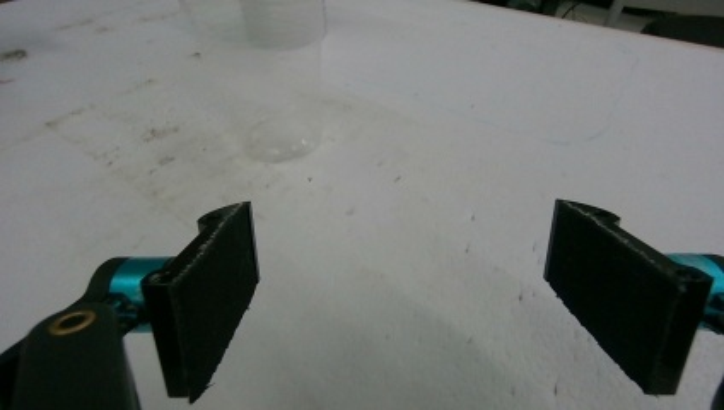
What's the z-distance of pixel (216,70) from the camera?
282 mm.
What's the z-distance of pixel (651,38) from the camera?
307 mm.
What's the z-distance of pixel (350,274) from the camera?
150 mm.
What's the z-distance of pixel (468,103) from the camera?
241 mm.
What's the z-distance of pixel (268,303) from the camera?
141 mm.
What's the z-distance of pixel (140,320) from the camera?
69 mm.
